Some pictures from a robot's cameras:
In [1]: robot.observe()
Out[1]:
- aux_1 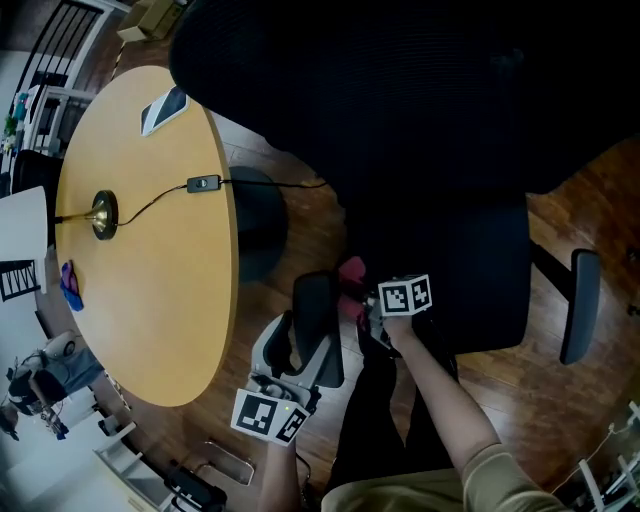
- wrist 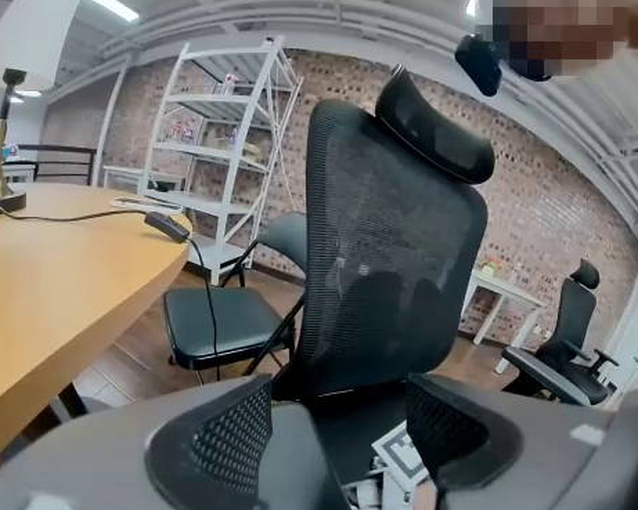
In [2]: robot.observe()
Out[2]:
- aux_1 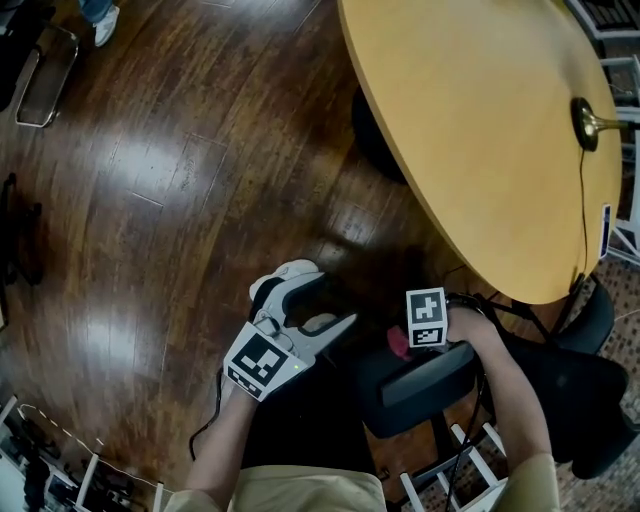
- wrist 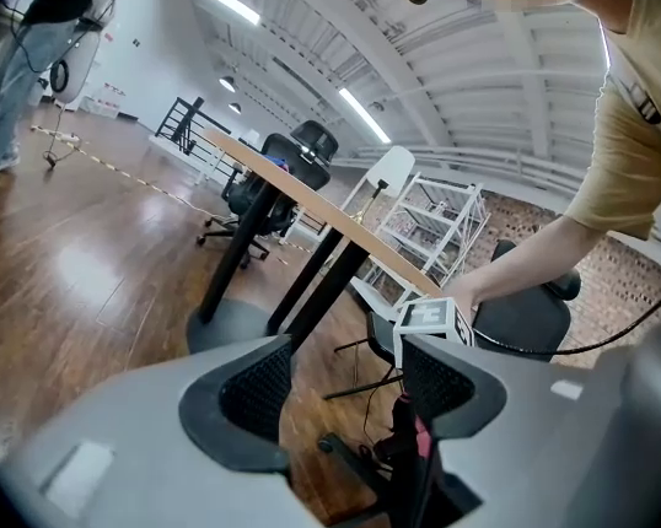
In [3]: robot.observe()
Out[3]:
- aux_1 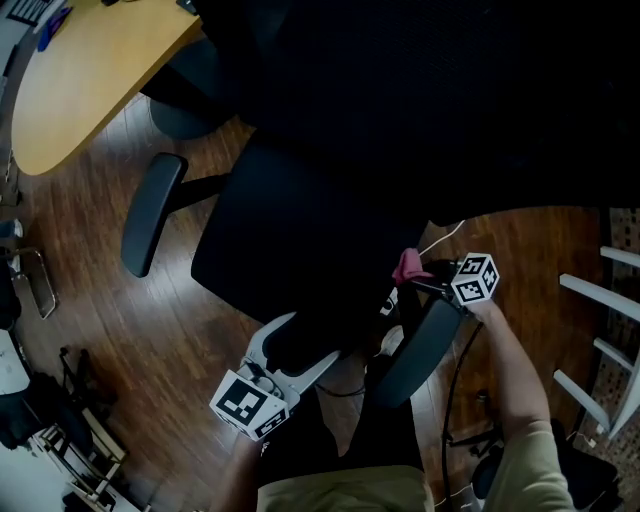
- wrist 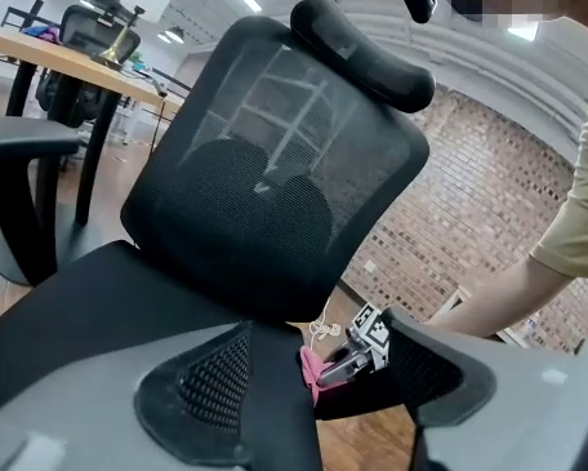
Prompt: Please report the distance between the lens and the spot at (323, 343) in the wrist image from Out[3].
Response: 107.2cm

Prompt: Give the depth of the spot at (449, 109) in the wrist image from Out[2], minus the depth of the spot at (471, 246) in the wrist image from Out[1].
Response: 135.2cm

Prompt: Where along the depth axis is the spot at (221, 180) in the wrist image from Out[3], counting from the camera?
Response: 32.8cm

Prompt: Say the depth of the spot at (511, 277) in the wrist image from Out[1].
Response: 141.2cm

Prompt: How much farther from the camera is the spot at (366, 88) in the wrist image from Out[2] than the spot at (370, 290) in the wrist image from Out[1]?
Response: 205.7cm

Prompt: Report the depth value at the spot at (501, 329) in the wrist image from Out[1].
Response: 176.0cm

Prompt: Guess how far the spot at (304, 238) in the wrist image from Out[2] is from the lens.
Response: 363.4cm

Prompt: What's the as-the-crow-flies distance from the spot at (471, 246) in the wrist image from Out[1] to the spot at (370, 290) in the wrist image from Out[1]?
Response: 29.8cm

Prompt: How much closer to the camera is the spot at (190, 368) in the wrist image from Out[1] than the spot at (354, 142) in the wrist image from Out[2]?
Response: 392.7cm

